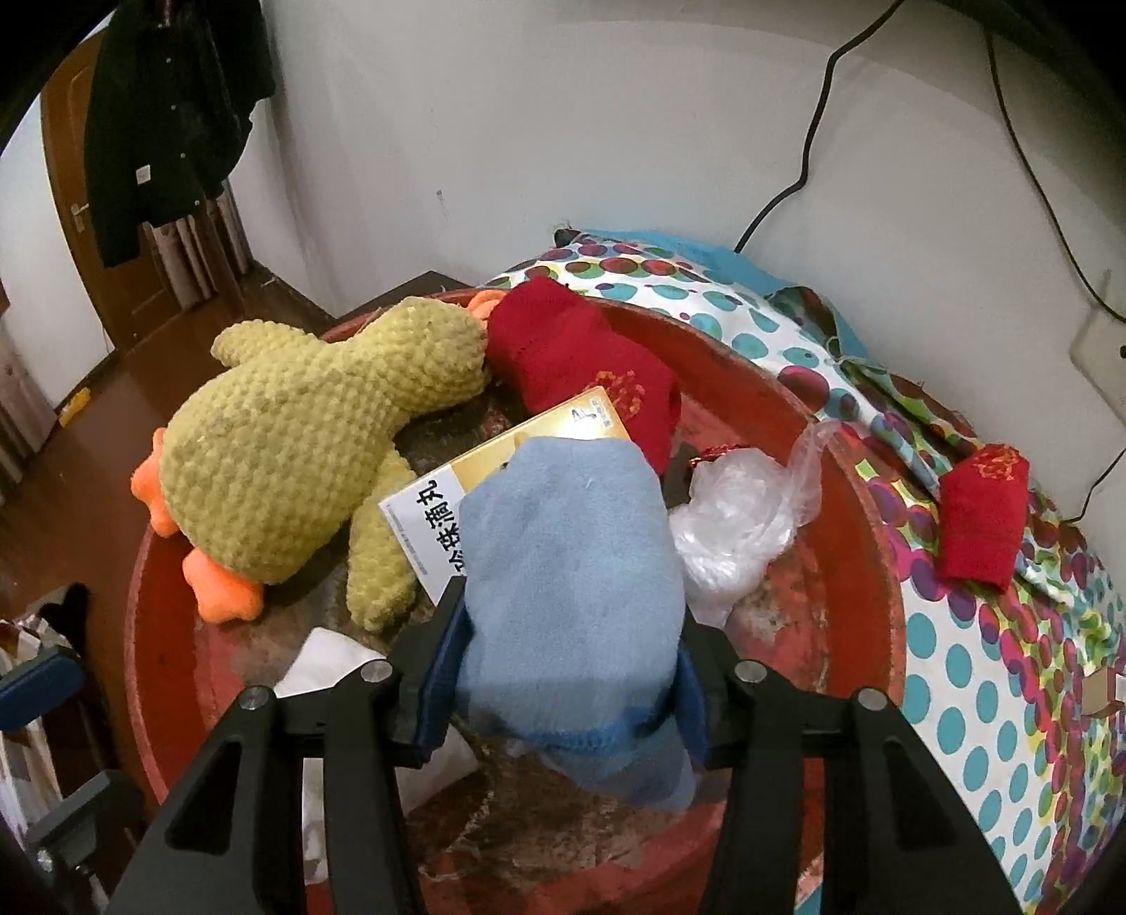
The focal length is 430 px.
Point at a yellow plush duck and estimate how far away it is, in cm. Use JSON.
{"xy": [295, 450], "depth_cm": 13.7}
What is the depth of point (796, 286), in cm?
26.6
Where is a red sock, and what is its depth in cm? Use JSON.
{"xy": [583, 367], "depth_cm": 17.0}
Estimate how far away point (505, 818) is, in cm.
11.3
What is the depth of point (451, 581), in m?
0.112
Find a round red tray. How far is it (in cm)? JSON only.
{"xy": [858, 563], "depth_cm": 14.6}
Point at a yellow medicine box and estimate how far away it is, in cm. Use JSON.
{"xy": [437, 521], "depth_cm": 13.2}
